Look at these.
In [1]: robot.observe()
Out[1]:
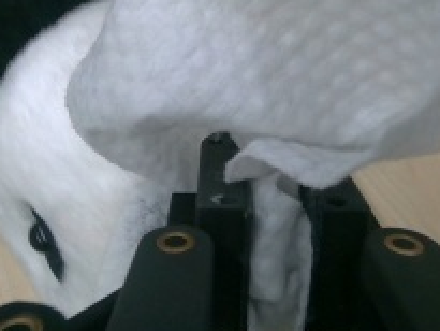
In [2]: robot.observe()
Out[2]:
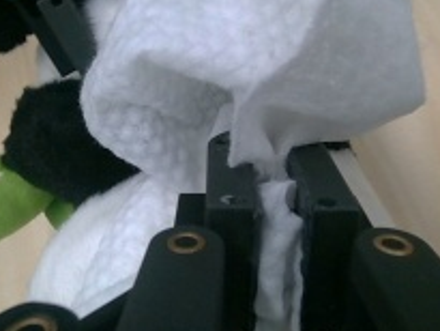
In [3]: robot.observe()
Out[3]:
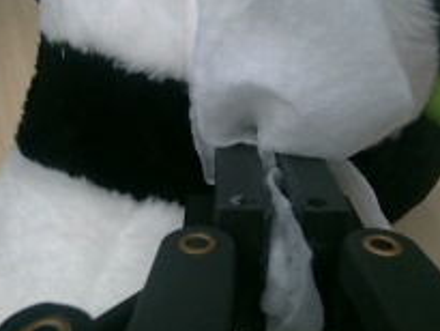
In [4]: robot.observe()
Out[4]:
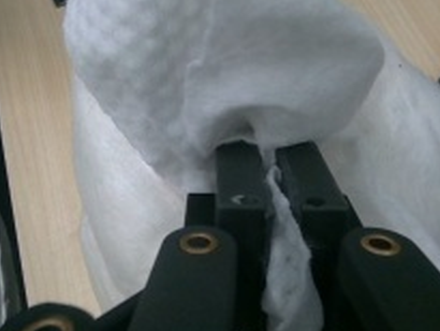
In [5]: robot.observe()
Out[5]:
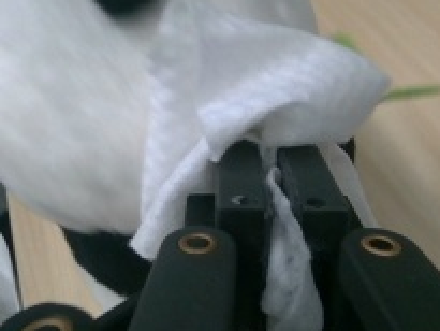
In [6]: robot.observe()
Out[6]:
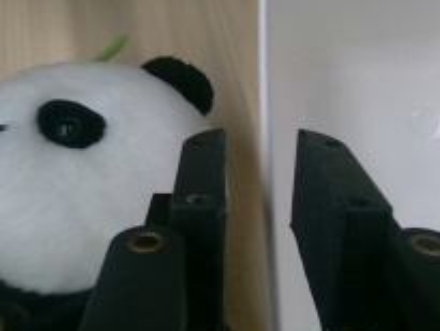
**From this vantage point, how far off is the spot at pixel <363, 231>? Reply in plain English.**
Measured from the camera, the spot at pixel <363, 231> is 75 mm away.

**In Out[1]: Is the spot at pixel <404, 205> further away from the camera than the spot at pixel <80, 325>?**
Yes

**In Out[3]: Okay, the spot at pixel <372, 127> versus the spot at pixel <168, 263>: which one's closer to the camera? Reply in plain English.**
Between the spot at pixel <372, 127> and the spot at pixel <168, 263>, the one that comes first in depth is the spot at pixel <168, 263>.

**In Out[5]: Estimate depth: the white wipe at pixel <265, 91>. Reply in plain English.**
The estimated depth of the white wipe at pixel <265, 91> from the camera is 97 mm.

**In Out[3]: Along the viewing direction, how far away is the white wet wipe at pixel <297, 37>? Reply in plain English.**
The estimated depth of the white wet wipe at pixel <297, 37> from the camera is 85 mm.

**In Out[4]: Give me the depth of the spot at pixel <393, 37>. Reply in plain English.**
The photo places the spot at pixel <393, 37> at a depth of 340 mm.

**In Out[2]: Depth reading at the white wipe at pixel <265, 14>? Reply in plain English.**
The range from the camera to the white wipe at pixel <265, 14> is 75 mm.

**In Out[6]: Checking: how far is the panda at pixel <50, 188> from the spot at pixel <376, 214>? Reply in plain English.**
The panda at pixel <50, 188> and the spot at pixel <376, 214> are 122 mm apart.

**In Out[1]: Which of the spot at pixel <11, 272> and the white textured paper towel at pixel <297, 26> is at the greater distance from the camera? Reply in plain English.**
Depth comparison of the spot at pixel <11, 272> and the white textured paper towel at pixel <297, 26>: the farther is the spot at pixel <11, 272>.

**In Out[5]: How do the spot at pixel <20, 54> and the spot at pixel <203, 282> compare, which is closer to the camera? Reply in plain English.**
Between the spot at pixel <20, 54> and the spot at pixel <203, 282>, the one closer to the camera is the spot at pixel <203, 282>.

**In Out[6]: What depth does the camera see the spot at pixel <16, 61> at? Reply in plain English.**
Looking through the camera, the spot at pixel <16, 61> is about 297 mm away.

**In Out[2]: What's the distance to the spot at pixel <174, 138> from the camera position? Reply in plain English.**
The z-distance from the camera to the spot at pixel <174, 138> is 96 mm.

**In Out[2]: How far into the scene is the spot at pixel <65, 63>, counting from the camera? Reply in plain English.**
The photo places the spot at pixel <65, 63> at a depth of 129 mm.

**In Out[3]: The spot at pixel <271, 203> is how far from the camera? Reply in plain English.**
The distance from the camera to the spot at pixel <271, 203> is 86 mm.

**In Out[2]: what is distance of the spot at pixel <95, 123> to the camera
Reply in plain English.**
Measured from the camera, the spot at pixel <95, 123> is 92 mm away.

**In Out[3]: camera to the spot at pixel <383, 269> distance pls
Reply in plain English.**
The range from the camera to the spot at pixel <383, 269> is 66 mm.

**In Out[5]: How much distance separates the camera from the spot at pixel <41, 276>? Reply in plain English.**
In camera coordinates, the spot at pixel <41, 276> has a depth of 289 mm.

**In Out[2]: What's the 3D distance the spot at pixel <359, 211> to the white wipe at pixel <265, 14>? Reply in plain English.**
distance from the spot at pixel <359, 211> to the white wipe at pixel <265, 14> is roughly 36 mm

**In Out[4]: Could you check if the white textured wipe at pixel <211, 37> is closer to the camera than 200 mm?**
Yes

